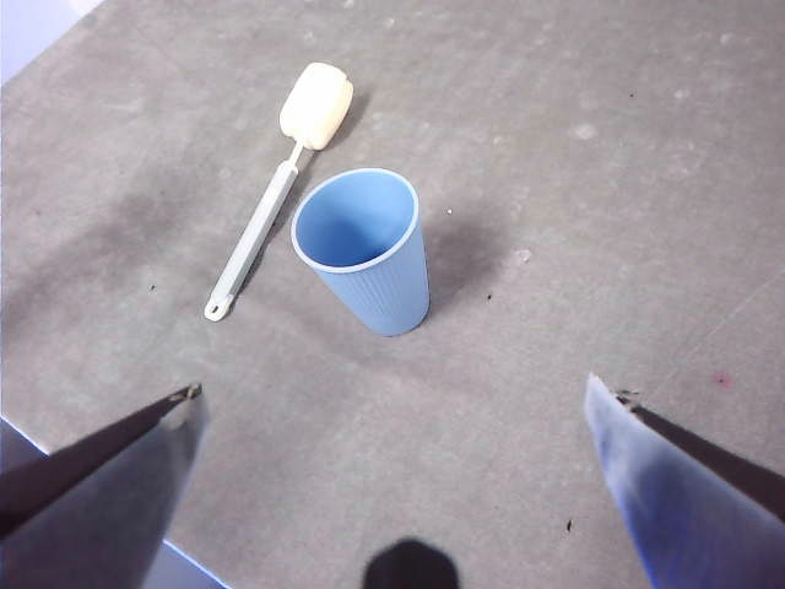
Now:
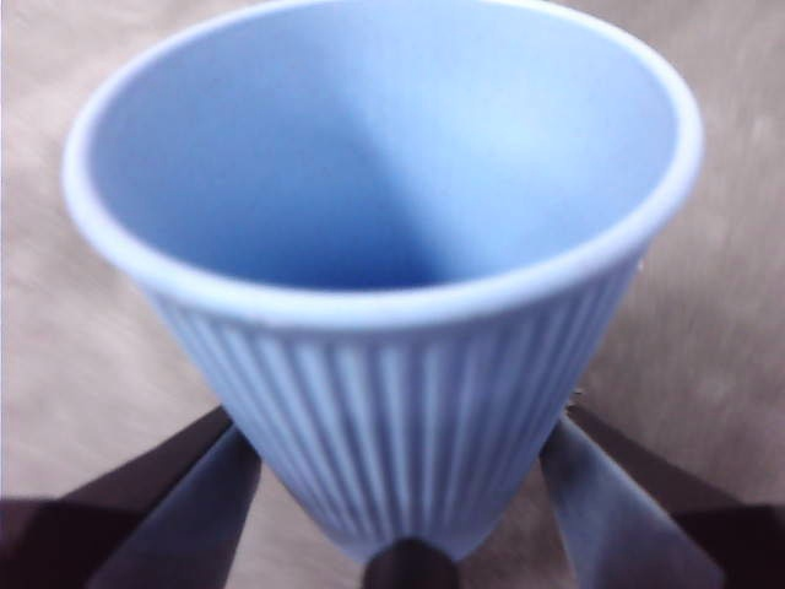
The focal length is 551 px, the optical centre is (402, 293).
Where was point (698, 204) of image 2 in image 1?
[472, 178]
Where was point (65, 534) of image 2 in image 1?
on the gripper
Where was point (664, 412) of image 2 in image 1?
[462, 268]
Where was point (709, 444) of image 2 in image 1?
[478, 275]
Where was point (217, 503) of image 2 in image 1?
on the gripper
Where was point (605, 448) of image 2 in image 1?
on the gripper
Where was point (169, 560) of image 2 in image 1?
on the gripper
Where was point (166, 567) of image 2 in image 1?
on the gripper
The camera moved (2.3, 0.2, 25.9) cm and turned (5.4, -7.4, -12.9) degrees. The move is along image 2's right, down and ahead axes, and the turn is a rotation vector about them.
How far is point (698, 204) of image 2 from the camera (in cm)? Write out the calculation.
Same point in image 1: (472, 178)
Lens distortion: small
With the camera's turn undone = (472, 178) rotated by (-5.4, 7.4, 12.9) degrees = (563, 255)
Disparity in x = 563 − 698 = -135 px
Pixels from centre = 563 − 402 = 161 px
Depth = (focal length × move right − pixels from centre × move ahead) ÷ disparity = (551 × 2.3 − 161 × 25.9) ÷ (-135) = (1267.3 − 4169.9) ÷ (-135) = -2902.6 ÷ (-135) = 21.5 cm
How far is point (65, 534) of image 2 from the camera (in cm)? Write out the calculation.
Same point in image 1: it moves with the camera, so can't triangulate
Depth by eye ≈ 6.1 cm
